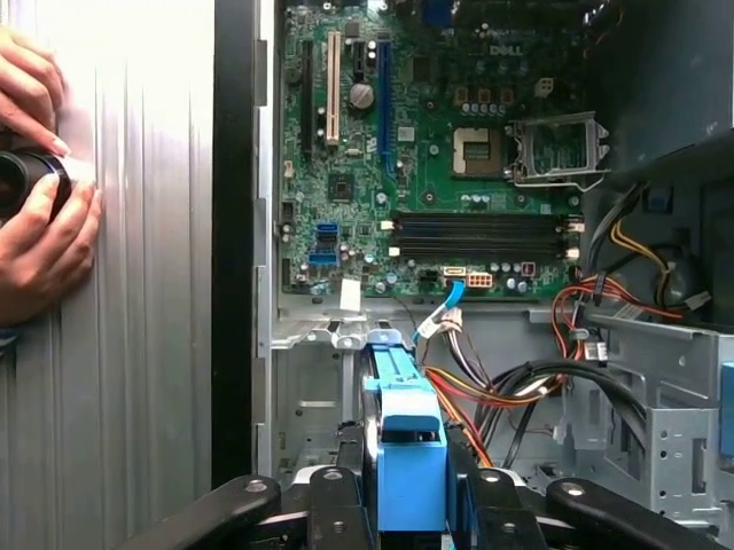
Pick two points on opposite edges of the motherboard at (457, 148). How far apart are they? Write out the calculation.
True size ≈ 24.6 cm
Edge pixels: (282, 144), (596, 152)
Size in the image = √((596 − 282)² + (152 − 144)²) = 314 px
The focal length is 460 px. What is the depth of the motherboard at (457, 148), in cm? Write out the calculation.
Depth = focal length × true size ÷ size in the image = 460 × 24.6 ÷ 314 = 36.0 cm
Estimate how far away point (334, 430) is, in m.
0.385
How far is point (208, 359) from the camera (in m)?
0.385
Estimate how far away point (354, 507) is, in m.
0.098
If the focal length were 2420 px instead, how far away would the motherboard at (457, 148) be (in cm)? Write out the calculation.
Depth = focal length × true size ÷ size in the image = 2420 × 24.6 ÷ 314 = 189.6 cm
